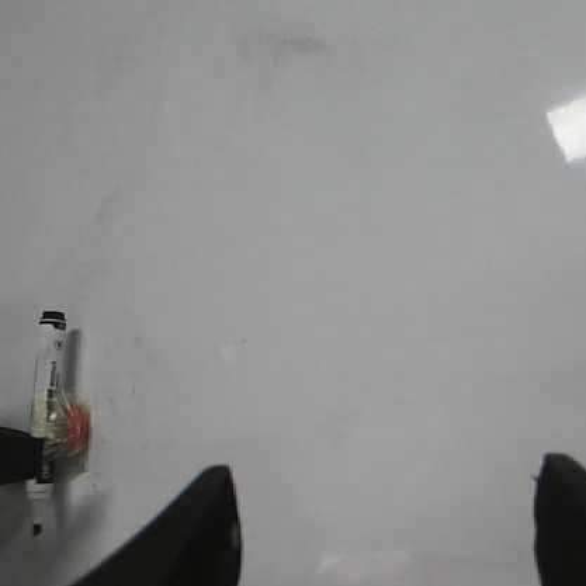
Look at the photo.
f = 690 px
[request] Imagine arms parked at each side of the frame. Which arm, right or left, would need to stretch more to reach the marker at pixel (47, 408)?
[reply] right
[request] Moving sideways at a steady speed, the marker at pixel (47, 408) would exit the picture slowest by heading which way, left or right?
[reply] right
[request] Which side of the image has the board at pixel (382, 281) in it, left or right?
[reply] right
